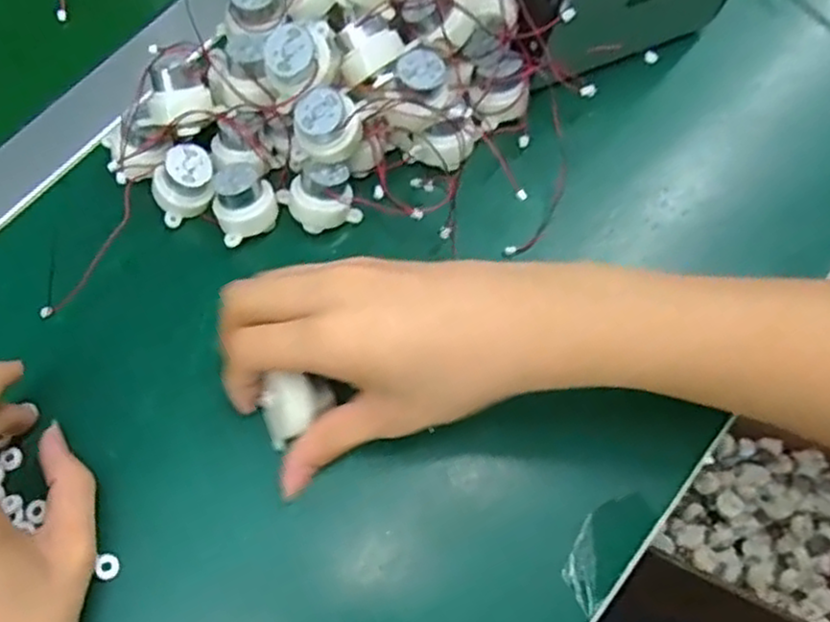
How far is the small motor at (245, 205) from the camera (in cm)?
36.6
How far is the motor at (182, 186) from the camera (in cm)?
37.0
